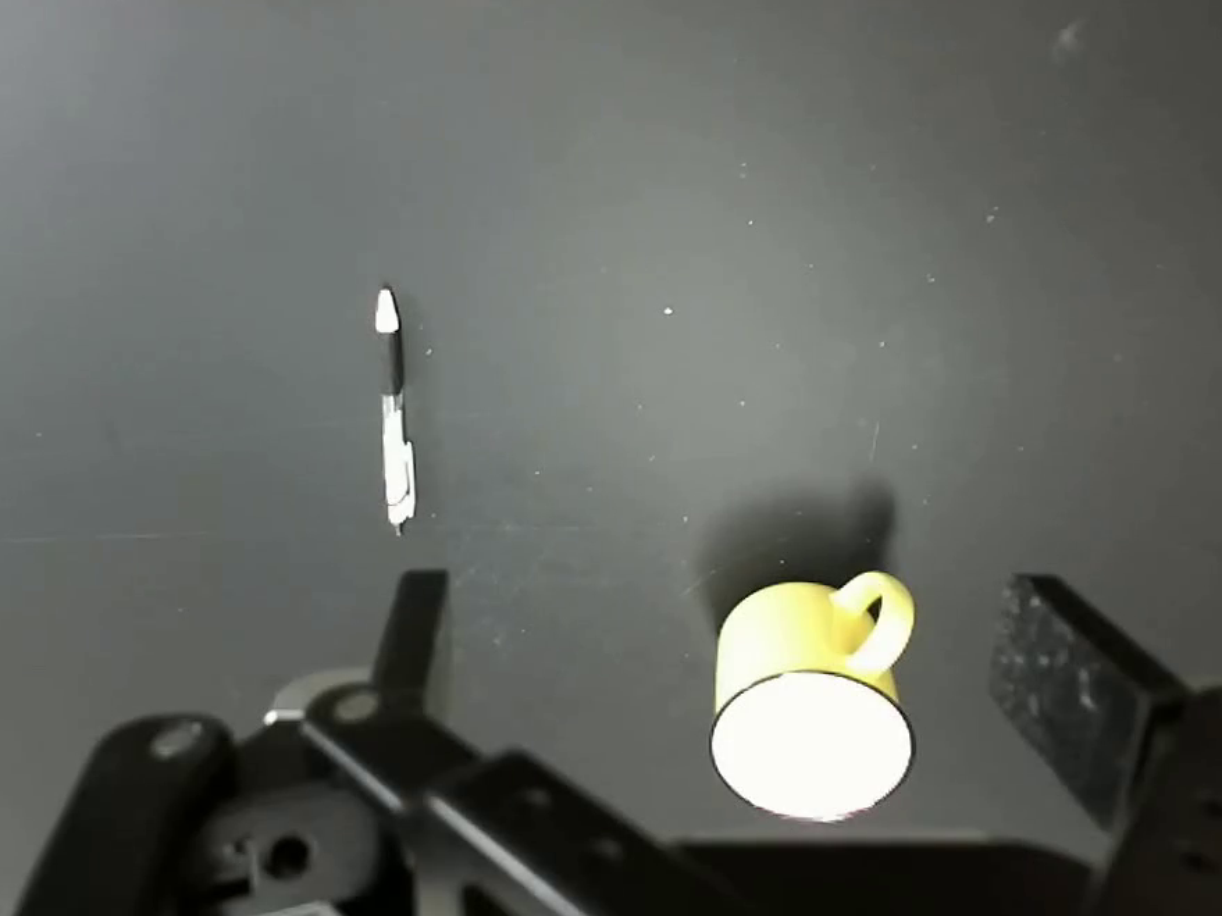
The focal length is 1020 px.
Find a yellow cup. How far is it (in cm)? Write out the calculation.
Position in the image: (815, 747)
Endpoints: (812, 584), (812, 819)
Apparent size = 819 - 584 = 235 px
True size ~ 11.7 cm
Depth = focal length * true size / apparent size = 1020 * 11.7 / 235 = 50.8 cm
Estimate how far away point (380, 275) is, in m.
0.498
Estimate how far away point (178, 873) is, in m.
0.093
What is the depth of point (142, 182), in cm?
49.3
